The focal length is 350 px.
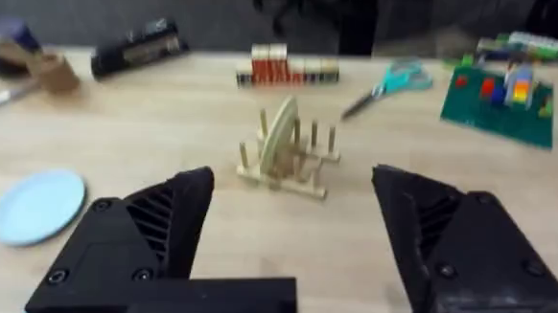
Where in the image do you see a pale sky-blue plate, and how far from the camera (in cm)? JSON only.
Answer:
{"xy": [37, 204], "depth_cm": 48.9}

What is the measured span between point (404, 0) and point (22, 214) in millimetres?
2601

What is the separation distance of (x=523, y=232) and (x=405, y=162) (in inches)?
6.55

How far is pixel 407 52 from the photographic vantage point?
2.02 metres

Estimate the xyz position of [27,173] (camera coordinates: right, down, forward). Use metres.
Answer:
(-0.367, 0.025, 0.525)

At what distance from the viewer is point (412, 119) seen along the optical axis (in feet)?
1.83

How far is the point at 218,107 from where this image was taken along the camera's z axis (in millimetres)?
595

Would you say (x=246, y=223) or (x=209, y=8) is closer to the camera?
(x=246, y=223)

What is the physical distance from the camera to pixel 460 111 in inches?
21.97

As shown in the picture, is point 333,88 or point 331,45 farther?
point 331,45

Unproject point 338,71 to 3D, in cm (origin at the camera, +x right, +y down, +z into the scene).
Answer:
(10.5, -15.0, 61.0)

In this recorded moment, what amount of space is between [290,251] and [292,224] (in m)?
0.04

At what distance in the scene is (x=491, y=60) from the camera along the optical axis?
0.65 m

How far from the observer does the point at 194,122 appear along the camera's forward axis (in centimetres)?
57.4

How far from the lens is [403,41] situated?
211.3 cm

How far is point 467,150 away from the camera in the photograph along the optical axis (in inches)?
20.04

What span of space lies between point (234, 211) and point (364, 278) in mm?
183

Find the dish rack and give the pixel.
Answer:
[287,154]

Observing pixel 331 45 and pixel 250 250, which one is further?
pixel 331 45
